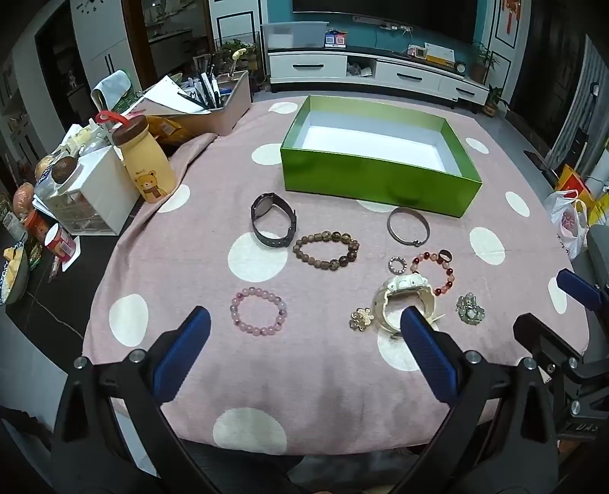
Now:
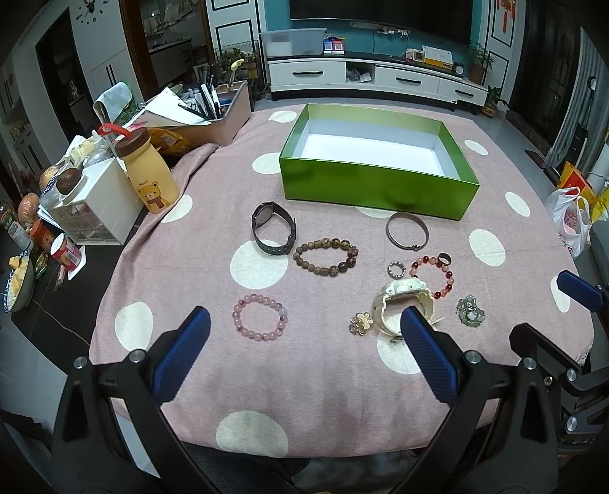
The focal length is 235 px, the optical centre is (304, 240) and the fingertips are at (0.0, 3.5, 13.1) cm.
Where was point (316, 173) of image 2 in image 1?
[318, 165]
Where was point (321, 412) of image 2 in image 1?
[321, 409]
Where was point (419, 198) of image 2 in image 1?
[422, 194]
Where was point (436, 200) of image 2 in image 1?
[439, 196]
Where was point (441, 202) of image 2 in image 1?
[444, 199]
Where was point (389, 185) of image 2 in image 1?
[392, 180]
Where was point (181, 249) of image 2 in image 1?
[178, 240]
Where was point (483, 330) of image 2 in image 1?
[483, 329]
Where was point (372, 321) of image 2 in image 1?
[372, 317]
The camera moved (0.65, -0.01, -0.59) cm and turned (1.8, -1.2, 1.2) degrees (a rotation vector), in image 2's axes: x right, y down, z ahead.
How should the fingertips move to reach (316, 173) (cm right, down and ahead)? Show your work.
In image 1: (318, 165)
Lens distortion: small
Corrected for the turn = (318, 165) rotated by (-1.8, 1.2, -1.2) degrees = (321, 173)
Shift in x = 321 - 316 = 5 px, too small to triangulate
Depth by eye: about 29.4 cm
Right of the camera: about 1.6 cm
Down from the camera: about -8.7 cm
From the fingertips = (right, down, depth) - fingertips = (1.6, -8.7, 29.4) - (0.0, 3.5, 13.1) = (1.6, -12.2, 16.3) cm
Between the fingers? no
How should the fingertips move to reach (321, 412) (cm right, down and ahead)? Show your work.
In image 1: (321, 409)
Lens distortion: too large to triangulate
Depth by eye: about 17.7 cm
Right of the camera: about 1.7 cm
Down from the camera: about 16.3 cm
From the fingertips = (right, down, depth) - fingertips = (1.7, 16.3, 17.7) - (0.0, 3.5, 13.1) = (1.7, 12.8, 4.6) cm
Between the fingers? no
